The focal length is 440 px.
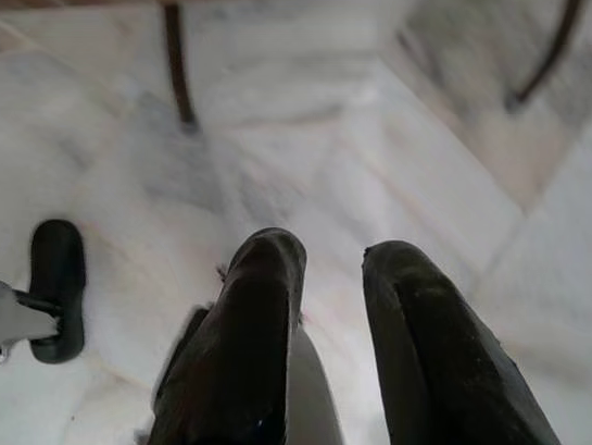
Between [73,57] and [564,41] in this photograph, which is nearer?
[564,41]

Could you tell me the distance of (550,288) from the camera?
0.62 meters

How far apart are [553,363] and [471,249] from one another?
21.5 centimetres

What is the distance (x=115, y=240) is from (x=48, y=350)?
16.3cm

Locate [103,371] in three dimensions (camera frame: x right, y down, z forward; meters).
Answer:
(-0.269, 0.207, 0.606)

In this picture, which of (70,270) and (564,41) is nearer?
(564,41)

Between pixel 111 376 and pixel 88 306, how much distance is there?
0.341 feet

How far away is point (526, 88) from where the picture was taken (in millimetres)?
606

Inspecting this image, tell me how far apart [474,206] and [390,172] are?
0.13 meters

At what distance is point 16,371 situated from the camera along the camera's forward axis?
0.60 metres

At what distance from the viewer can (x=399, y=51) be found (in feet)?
1.97

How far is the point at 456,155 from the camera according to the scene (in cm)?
60.9

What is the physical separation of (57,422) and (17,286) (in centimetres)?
19.8

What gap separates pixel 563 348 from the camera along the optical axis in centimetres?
62.7

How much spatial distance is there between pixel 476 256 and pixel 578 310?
177 mm

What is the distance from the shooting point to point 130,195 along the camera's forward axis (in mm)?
598

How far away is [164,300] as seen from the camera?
60.5 centimetres

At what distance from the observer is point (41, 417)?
1.991 ft

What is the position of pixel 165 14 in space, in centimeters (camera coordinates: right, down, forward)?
(-13.4, -21.2, 45.0)

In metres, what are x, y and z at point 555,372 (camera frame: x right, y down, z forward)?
(0.384, 0.222, 0.629)
